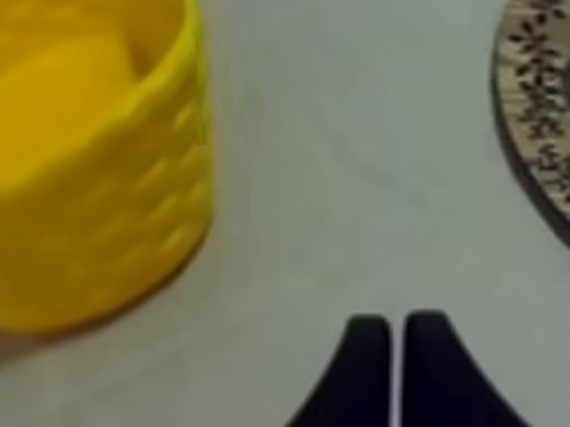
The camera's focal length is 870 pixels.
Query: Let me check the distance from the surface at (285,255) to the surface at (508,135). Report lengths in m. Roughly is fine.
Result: 0.12 m.
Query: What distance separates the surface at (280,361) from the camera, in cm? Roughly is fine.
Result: 38 cm.
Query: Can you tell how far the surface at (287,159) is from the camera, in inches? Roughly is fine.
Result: 17 in.
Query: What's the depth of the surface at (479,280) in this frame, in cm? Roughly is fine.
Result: 37 cm.
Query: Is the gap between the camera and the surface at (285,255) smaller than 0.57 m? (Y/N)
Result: Y.
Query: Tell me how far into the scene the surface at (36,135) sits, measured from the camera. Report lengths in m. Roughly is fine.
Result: 0.49 m.
